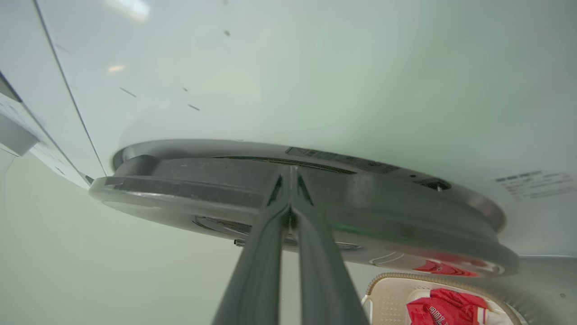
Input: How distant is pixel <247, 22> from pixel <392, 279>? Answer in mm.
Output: 642mm
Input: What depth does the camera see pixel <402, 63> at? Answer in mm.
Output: 73mm
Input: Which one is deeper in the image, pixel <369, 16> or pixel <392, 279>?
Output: pixel <392, 279>
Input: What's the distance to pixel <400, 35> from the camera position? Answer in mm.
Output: 66mm
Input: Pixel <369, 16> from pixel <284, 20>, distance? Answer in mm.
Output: 25mm
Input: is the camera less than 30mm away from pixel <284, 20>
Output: no
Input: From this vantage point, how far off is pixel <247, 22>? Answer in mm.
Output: 71mm
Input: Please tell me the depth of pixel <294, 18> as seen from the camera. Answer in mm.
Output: 68mm
